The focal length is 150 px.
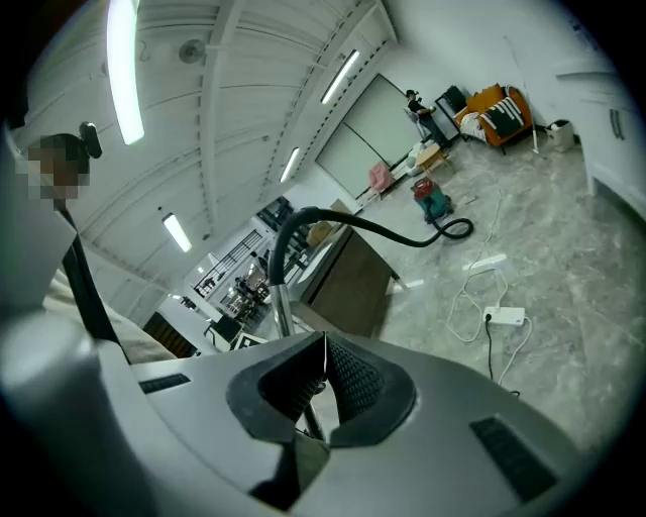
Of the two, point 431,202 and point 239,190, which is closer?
point 431,202

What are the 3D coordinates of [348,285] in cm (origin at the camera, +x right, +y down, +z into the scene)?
(17.0, 18.9, 106.1)

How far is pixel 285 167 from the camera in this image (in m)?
3.629

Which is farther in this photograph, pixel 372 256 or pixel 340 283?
pixel 372 256

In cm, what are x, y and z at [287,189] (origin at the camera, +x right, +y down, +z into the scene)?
(-145.4, -269.2, 554.6)

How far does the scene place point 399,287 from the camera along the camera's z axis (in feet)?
4.394

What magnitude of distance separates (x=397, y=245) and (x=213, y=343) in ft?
15.195

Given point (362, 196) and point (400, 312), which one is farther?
point (362, 196)

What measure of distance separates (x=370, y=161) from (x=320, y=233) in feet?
10.775

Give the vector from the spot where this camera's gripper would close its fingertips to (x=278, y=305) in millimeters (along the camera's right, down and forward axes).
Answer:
(-83, 38, 175)

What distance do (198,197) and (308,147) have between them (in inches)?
154.41

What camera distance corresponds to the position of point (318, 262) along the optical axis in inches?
43.45

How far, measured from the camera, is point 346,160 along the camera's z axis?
14.902ft

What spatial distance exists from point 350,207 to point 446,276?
5119 mm

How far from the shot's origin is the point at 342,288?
1026mm

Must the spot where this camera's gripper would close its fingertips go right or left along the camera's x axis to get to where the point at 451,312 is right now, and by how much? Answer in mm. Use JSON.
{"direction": "right", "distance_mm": 799}

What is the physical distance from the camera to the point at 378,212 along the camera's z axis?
3.707m

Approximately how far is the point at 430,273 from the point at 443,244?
1.082ft

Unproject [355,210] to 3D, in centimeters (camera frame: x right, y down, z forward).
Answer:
(119.0, -183.8, 562.6)

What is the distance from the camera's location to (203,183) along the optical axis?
1.993 meters

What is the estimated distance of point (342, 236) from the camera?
3.872 ft

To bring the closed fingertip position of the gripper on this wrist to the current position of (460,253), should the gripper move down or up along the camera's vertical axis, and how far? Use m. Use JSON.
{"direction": "up", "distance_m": 0.090}

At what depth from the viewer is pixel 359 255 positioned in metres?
1.219

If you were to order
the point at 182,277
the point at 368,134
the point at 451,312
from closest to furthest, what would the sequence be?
the point at 451,312
the point at 182,277
the point at 368,134

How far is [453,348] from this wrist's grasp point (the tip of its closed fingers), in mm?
967

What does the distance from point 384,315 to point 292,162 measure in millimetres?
3997

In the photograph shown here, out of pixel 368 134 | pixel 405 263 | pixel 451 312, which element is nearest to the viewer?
pixel 451 312
